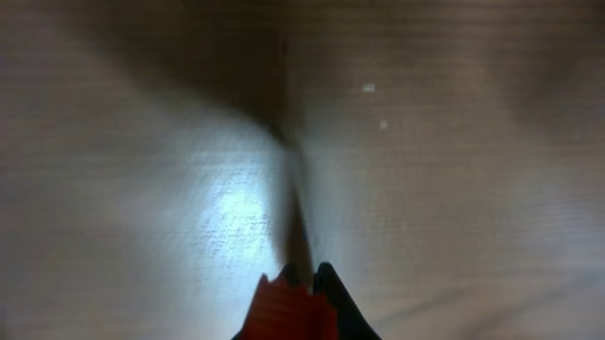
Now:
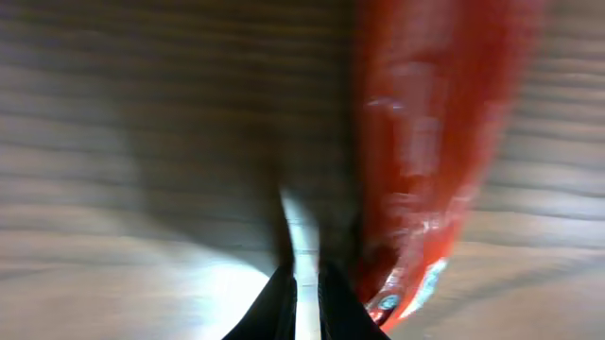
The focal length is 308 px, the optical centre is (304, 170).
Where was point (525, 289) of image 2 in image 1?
[407, 324]
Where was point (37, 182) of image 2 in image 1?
[132, 301]
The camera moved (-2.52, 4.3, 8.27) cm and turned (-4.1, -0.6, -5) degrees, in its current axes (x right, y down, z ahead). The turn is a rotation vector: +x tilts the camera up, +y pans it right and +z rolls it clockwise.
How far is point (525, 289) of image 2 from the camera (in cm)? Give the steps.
Same point in image 1: (407, 324)
Lens distortion: small
Corrected for the turn = (407, 324) rotated by (4.1, 0.6, 5) degrees = (395, 306)
Disparity in x = 395 − 525 = -130 px
Pixels from centre = 395 − 304 = 91 px
Depth = (focal length × move right − pixels from centre × move ahead) / disparity = (308 × (-2.52) − 91 × 8.27) / (-130) = (-776.16 − 752.57) / (-130) = -1528.73 / (-130) = 11.8 cm
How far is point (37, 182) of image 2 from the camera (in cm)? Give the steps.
Same point in image 1: (132, 301)
Lens distortion: small
Corrected for the turn = (132, 301) rotated by (4.1, 0.6, 5) degrees = (131, 260)
Disparity in x = 131 − 37 = 94 px
Pixels from centre = 131 − 304 = -173 px
Depth = (focal length × move right − pixels from centre × move ahead) / disparity = (308 × (-2.52) − (-173) × 8.27) / 94 = (-776.16 − (-1430.71)) / 94 = 654.55 / 94 = 7.0 cm
